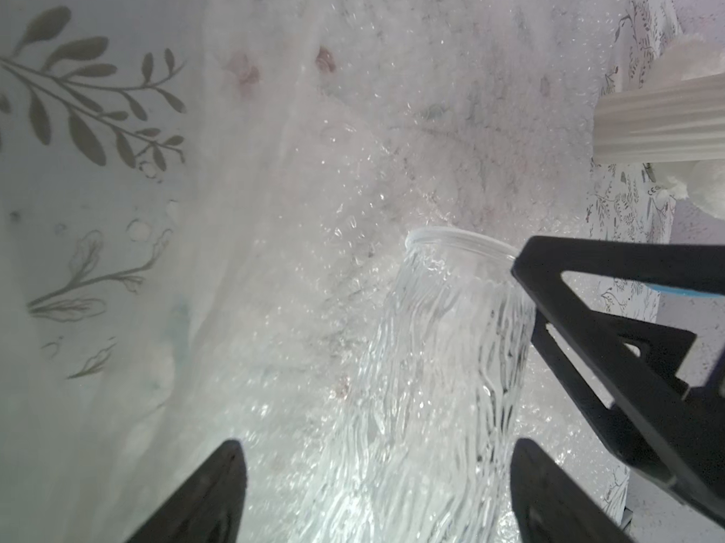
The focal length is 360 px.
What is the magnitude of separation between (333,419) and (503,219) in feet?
0.505

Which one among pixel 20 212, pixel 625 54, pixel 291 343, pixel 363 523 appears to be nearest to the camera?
pixel 20 212

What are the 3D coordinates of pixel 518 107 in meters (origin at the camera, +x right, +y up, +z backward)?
(0.100, 0.099, -0.222)

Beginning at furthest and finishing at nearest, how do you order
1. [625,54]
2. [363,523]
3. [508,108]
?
[625,54], [508,108], [363,523]

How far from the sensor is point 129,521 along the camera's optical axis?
125 millimetres

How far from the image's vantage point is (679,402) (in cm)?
9.3

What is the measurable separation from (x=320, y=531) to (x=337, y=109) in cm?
17.7

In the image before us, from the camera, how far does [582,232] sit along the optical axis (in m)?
0.311

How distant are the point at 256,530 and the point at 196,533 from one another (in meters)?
0.095

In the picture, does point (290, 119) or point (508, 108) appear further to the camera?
point (508, 108)

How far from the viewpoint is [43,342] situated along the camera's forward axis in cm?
10.4

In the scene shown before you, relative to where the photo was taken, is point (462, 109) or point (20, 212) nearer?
point (20, 212)

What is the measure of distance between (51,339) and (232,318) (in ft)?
0.158

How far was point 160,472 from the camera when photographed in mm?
128

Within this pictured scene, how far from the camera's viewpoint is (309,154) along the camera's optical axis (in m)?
0.142

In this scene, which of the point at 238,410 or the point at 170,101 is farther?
the point at 238,410

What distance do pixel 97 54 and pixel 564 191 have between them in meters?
0.294

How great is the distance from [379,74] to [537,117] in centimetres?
14.2

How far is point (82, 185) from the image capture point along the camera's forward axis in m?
0.103

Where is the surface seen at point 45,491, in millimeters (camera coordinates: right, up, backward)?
(-89, -58, -110)

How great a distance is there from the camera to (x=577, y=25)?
25.3 centimetres

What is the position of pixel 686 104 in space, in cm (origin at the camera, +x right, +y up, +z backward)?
(25.0, 12.1, -25.8)

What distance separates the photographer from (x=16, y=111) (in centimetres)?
9.3
